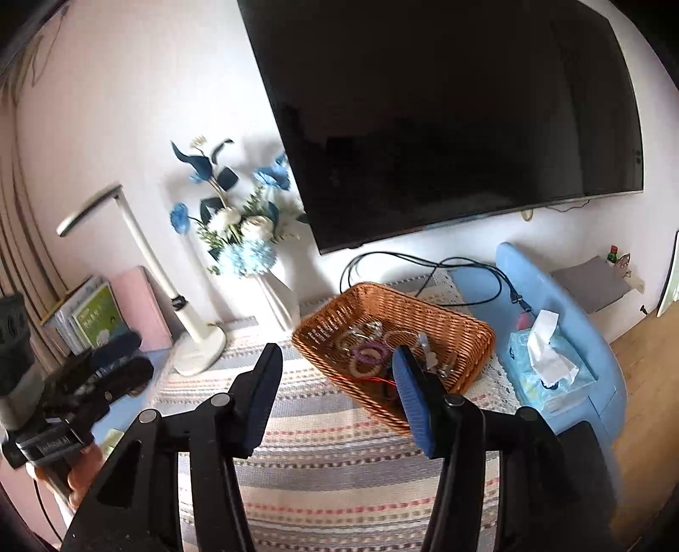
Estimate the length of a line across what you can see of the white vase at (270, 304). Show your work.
Actual size ≈ 8.7 cm
Edges: (255, 309), (296, 297)
Size in pixels = √((296 − 255)² + (309 − 297)²) = 43 px
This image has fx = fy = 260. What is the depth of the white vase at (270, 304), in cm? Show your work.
Distance from the camera = focal length × actual size ÷ size in pixels = 260 × 8.7 ÷ 43 = 52.6 cm
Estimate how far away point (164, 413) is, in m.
0.419
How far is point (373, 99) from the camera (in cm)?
31.0
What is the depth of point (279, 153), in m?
0.443
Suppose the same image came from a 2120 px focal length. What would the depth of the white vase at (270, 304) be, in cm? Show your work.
Distance from the camera = focal length × actual size ÷ size in pixels = 2120 × 8.7 ÷ 43 = 428.9 cm
